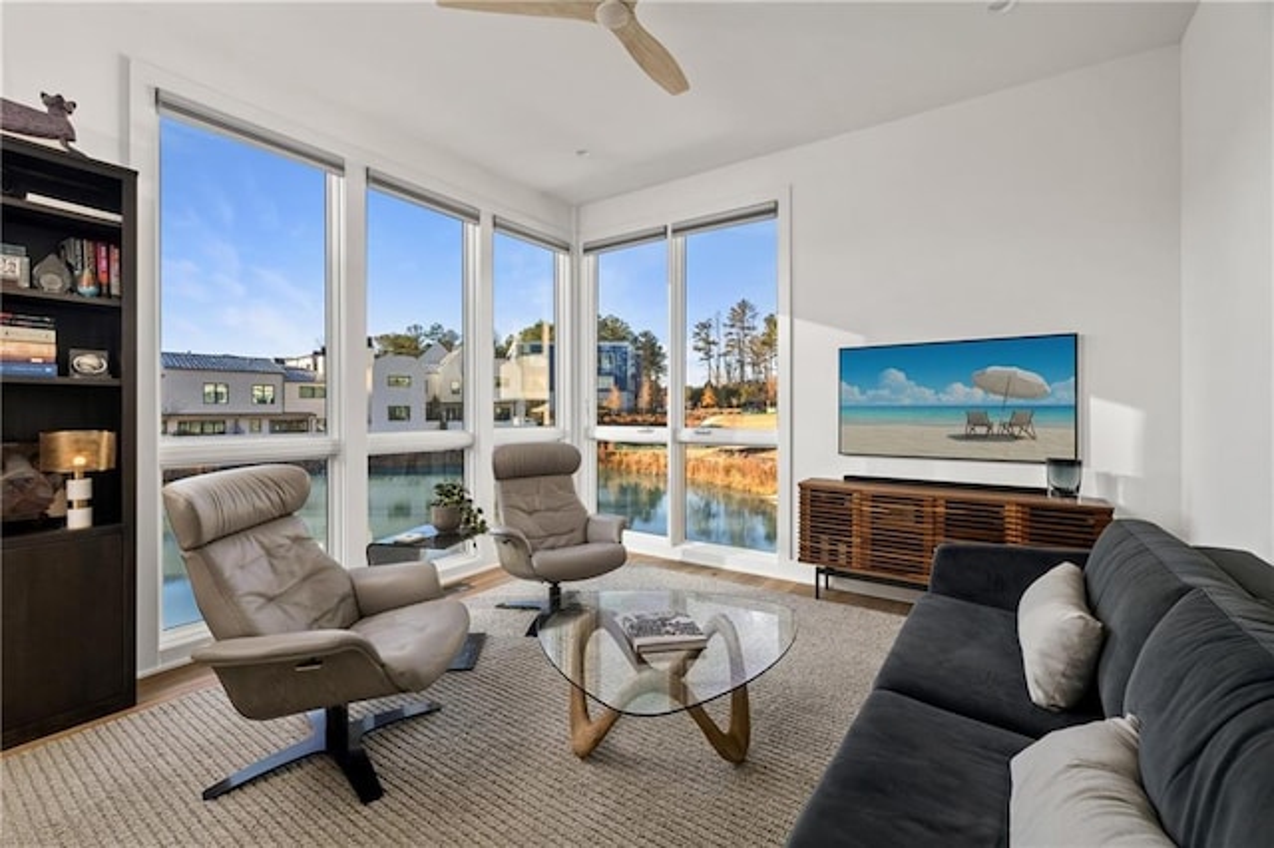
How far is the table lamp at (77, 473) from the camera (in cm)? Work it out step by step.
Endpoints: (76, 429), (76, 529)
Real size ≈ 39.6 cm
Apparent size = 529 - 429 = 100 px
Focal length ≈ 600 px
Distance from the camera = focal length × real size / apparent size = 600 × 39.6 / 100 = 237.6 cm
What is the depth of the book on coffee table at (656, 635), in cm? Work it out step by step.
Endpoints: (623, 637), (706, 634)
Real size ≈ 30.4 cm
Apparent size = √((706 - 623)² + (637 - 634)²) = 83 px
Distance from the camera = focal length × real size / apparent size = 600 × 30.4 / 83 = 219.8 cm
